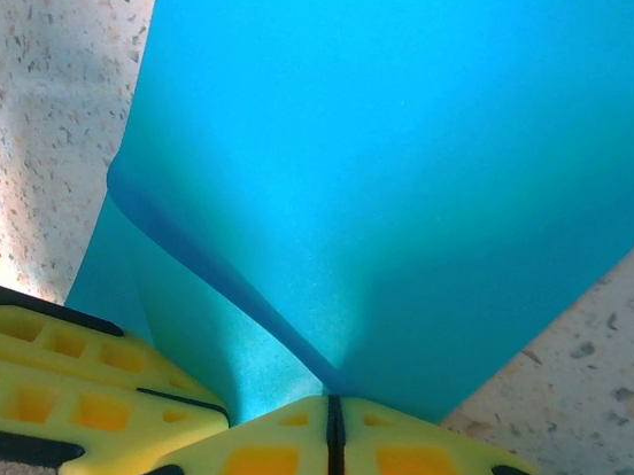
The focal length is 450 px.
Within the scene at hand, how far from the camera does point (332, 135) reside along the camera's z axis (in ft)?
0.257

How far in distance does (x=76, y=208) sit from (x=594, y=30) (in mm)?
130

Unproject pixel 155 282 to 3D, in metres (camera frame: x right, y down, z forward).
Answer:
(-0.042, 0.012, 0.117)

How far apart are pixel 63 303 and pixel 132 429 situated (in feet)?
0.281

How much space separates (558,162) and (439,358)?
37mm

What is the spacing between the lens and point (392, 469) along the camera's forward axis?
0.226ft

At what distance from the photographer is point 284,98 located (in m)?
0.082

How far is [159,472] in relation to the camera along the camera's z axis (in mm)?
61

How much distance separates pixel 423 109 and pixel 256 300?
54mm

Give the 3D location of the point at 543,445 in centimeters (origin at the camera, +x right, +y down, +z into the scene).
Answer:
(3.7, 3.4, 7.0)

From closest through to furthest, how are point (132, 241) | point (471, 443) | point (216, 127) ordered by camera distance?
point (471, 443)
point (216, 127)
point (132, 241)

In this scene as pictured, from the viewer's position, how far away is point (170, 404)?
0.096 metres

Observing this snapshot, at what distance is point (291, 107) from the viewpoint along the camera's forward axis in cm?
8.2

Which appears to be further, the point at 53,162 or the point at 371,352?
the point at 53,162

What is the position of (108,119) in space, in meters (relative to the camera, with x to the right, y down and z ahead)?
(-0.051, -0.029, 0.112)

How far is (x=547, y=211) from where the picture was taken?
0.204 ft

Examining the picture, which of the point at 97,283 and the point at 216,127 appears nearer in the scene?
the point at 216,127

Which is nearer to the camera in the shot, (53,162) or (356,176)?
(356,176)

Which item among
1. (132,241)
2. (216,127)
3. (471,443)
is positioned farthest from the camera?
(132,241)

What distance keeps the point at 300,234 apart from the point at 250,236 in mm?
13

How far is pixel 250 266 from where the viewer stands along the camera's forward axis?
0.319 ft

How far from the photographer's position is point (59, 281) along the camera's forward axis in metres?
0.149

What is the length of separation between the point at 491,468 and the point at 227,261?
65 millimetres
